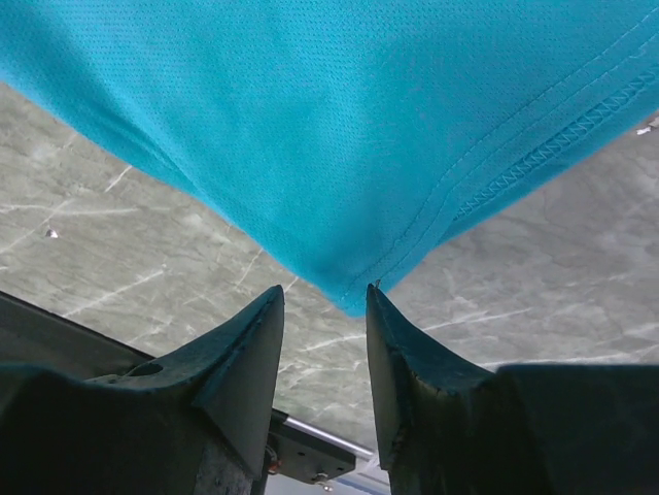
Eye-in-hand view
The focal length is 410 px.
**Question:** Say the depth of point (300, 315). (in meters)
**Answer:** Approximately 0.226 meters

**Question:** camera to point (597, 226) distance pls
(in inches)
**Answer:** Approximately 6.6 inches

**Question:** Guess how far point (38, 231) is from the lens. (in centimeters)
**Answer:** Approximately 20.2 centimeters

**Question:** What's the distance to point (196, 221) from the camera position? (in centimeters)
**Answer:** Approximately 18.8 centimeters

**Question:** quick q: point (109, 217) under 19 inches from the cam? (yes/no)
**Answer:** Yes

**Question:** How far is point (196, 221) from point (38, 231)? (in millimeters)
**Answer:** Approximately 87 millimeters

